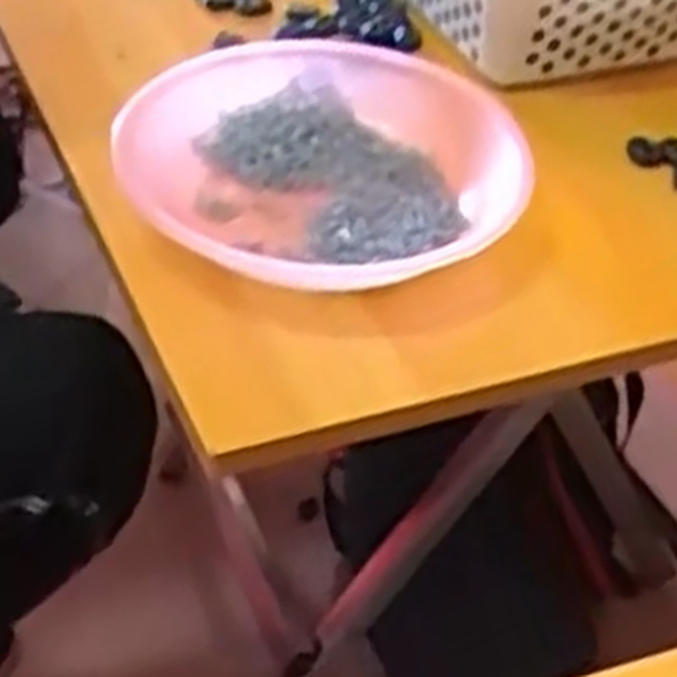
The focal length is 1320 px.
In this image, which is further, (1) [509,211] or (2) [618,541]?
(2) [618,541]

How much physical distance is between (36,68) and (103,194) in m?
0.10

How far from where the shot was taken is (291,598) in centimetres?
120.9

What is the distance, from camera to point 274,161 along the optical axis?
638 mm

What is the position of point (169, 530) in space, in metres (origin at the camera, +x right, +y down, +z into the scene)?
(-0.155, 0.176, 1.208)

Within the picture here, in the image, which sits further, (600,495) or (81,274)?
(81,274)

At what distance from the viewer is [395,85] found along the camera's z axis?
68.5cm

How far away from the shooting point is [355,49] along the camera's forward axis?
0.71 metres

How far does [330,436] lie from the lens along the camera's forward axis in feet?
1.73

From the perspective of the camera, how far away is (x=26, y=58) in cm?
72.5

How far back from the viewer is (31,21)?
2.485 feet

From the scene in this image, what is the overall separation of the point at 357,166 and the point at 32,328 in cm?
19.3

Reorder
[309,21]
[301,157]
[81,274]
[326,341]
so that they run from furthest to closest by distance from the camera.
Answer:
[81,274] → [309,21] → [301,157] → [326,341]

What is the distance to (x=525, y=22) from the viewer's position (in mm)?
673

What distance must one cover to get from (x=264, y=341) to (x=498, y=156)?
13.8 centimetres

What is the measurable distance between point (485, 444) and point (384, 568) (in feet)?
0.41

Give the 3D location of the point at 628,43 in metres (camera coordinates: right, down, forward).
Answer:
(0.157, -0.161, 0.721)

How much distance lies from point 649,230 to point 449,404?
165 millimetres

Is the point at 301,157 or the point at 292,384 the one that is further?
the point at 301,157

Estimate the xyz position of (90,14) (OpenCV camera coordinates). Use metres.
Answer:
(-0.144, -0.189, 0.751)

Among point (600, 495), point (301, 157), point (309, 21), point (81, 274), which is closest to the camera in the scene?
point (301, 157)

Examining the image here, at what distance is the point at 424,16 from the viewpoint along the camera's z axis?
75.1cm

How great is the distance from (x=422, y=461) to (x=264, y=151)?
327 millimetres
